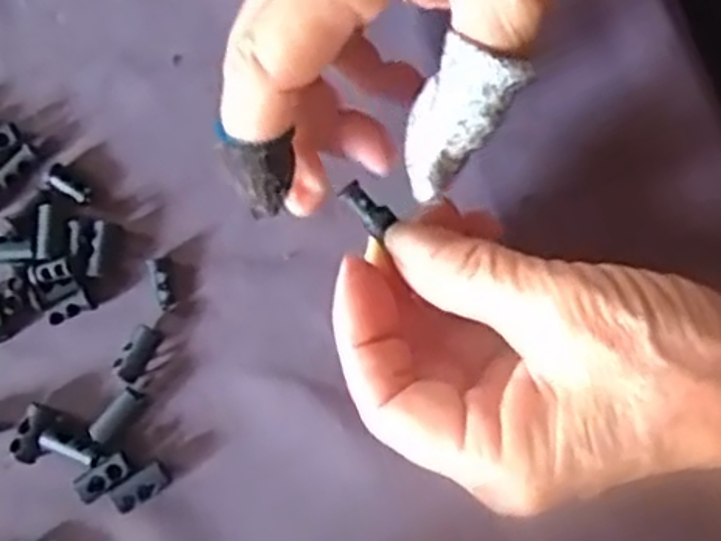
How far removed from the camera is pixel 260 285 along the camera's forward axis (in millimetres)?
311

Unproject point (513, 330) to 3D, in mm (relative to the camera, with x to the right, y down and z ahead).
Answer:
(40, 16, 244)

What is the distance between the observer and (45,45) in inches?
13.02

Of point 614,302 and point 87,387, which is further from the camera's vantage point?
point 87,387

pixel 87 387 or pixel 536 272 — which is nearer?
pixel 536 272

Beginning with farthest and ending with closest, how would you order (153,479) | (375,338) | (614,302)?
(153,479)
(375,338)
(614,302)

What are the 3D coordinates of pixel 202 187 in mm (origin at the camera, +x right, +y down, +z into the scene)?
(-53, -28, 319)

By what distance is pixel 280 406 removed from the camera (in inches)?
11.99

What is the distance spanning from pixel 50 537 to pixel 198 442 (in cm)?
5.4

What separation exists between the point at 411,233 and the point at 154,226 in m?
0.099

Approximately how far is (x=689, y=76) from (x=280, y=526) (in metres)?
0.195

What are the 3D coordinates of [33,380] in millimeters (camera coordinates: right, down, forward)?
(-106, 36, 312)

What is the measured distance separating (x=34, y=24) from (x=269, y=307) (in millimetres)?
130

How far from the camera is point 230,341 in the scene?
0.309 m

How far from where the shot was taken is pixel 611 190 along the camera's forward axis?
0.304 meters

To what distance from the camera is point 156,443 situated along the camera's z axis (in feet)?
1.003

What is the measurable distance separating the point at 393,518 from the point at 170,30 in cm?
18.1

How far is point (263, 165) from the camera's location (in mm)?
243

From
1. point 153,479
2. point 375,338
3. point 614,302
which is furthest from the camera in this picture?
point 153,479

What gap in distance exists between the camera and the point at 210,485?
30.1 centimetres

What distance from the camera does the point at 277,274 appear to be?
31.2cm

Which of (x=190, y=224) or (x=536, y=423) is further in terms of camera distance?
(x=190, y=224)

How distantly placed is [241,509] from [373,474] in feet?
0.140
